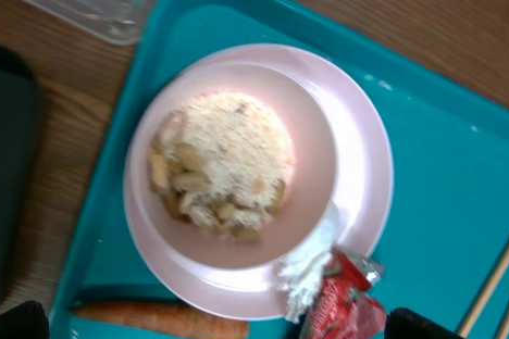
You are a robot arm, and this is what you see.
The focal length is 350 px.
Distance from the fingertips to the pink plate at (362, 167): 0.203m.
